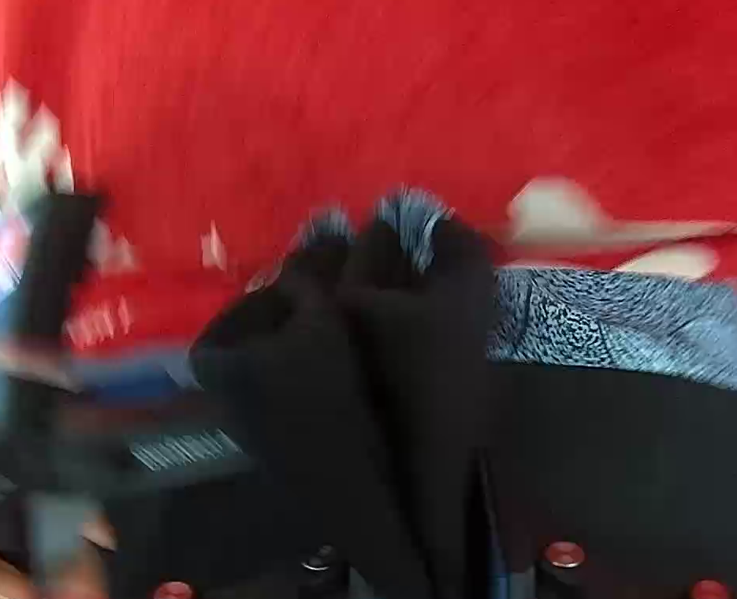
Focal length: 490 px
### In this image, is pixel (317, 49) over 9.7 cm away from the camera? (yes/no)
Yes

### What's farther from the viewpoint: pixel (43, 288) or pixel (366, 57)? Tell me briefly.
That's pixel (366, 57).

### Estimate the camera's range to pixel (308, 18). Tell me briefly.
I'd estimate 22.9 cm.

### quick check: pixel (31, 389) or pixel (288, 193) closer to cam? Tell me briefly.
It looks like pixel (31, 389) is nearer.

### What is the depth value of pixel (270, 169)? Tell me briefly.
31.7 cm or so.

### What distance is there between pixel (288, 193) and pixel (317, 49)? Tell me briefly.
Best guess: 11.2 cm.

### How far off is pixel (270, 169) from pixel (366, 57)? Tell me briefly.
roughly 11.2 cm

